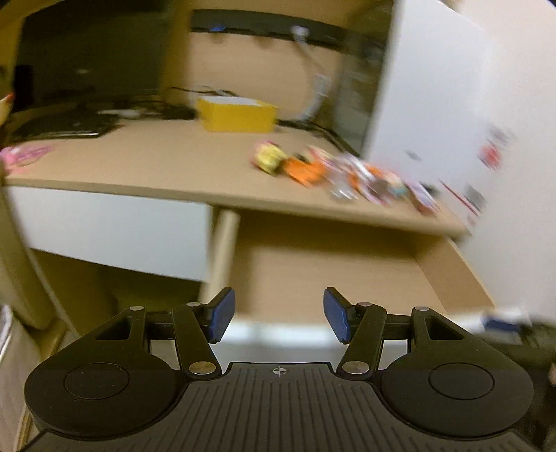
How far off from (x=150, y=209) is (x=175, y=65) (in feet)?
2.090

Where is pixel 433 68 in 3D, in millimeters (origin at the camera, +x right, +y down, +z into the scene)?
(292, -298, 338)

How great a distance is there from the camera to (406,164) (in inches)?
18.50

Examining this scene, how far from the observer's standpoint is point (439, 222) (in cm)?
39.7

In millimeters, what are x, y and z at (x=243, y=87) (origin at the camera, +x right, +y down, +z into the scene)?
(-109, -469, 754)

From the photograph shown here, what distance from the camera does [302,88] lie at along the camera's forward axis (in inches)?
29.96

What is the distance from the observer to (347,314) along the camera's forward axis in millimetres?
103

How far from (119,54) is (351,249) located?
0.883m

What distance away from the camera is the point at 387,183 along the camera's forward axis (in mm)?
413

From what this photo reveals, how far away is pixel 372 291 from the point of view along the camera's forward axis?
1.324 feet

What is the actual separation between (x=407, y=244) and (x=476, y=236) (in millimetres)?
180

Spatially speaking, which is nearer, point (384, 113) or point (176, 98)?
point (384, 113)

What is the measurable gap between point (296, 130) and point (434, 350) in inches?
32.48

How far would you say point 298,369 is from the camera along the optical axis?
6.0cm

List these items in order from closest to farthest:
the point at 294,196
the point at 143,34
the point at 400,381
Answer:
the point at 400,381 → the point at 294,196 → the point at 143,34

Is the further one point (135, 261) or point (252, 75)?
point (252, 75)

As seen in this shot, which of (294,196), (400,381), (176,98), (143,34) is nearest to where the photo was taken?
(400,381)

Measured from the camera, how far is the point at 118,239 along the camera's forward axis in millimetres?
394

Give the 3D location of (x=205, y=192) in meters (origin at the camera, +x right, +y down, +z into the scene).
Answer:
(-0.101, -0.052, 0.354)

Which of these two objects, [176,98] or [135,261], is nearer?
[135,261]

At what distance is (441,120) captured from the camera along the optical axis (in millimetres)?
402

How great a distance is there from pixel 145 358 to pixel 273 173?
0.395 metres

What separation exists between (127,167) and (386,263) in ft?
1.709
